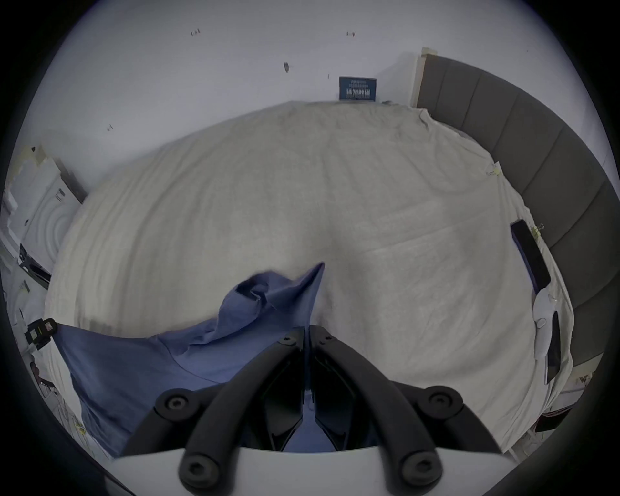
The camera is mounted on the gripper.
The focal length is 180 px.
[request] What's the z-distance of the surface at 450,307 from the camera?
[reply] approx. 18.8 cm
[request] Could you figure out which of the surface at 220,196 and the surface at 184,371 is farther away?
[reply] the surface at 220,196
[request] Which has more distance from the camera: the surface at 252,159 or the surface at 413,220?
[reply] the surface at 252,159
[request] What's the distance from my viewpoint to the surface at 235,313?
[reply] approx. 19.6 cm
